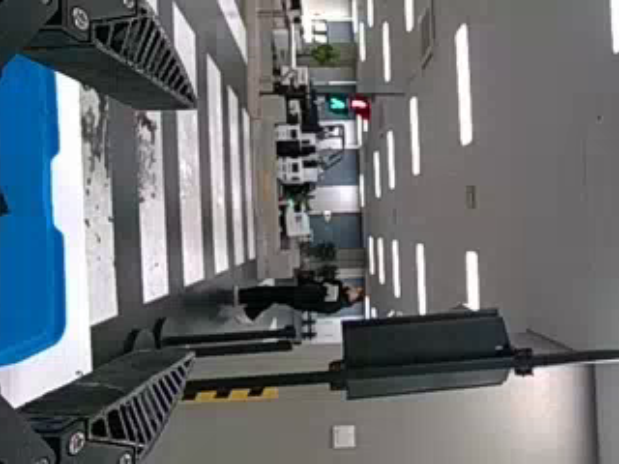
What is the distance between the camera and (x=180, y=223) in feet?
10.019

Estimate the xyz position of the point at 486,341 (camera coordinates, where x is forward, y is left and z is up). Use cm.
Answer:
(163.6, -71.9, -44.5)

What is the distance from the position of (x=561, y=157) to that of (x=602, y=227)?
0.566 m

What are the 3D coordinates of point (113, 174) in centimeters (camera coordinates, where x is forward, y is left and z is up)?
(214.3, 95.5, 28.1)

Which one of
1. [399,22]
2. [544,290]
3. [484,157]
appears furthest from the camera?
[399,22]

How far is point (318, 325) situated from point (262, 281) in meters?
3.021

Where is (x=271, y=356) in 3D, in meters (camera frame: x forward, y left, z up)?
(2.533, 0.218, -0.746)

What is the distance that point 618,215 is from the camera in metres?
1.999

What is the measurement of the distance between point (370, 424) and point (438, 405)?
39.0 cm

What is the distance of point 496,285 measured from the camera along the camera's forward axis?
11.575 ft

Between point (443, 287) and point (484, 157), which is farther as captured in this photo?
point (443, 287)

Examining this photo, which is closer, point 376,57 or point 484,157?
point 484,157

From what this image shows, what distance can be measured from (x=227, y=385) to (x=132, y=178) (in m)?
1.283

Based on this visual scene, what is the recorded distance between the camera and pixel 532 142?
2818 mm

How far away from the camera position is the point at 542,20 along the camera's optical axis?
2.606m

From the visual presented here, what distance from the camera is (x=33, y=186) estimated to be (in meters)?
0.439

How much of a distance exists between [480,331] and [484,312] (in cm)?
9.0

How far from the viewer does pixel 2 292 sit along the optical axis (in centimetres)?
43.5

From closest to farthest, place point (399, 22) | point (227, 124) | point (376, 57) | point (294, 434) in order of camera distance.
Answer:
point (294, 434)
point (227, 124)
point (399, 22)
point (376, 57)

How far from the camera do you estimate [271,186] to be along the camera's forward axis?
6527 millimetres

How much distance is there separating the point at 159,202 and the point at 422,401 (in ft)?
6.469

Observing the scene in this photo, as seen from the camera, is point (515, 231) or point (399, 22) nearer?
point (515, 231)

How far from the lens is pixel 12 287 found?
17.18 inches
